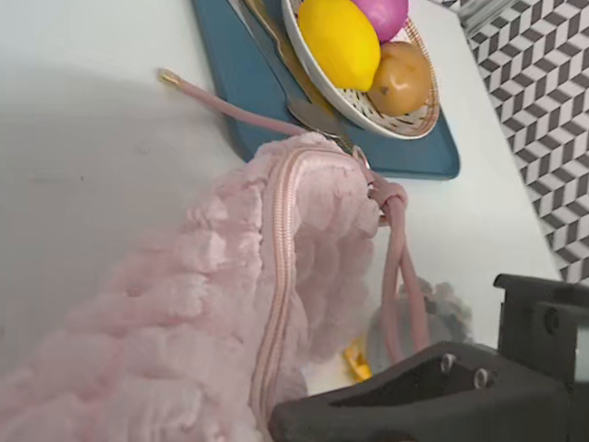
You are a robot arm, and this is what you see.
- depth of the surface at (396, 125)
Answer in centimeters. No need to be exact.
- About 58 cm.
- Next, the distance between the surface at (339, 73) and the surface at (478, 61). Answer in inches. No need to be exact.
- That's roughly 17 in.
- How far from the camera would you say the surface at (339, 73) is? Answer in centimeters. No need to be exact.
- The depth is 54 cm.
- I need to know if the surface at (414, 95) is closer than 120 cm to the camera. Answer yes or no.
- yes
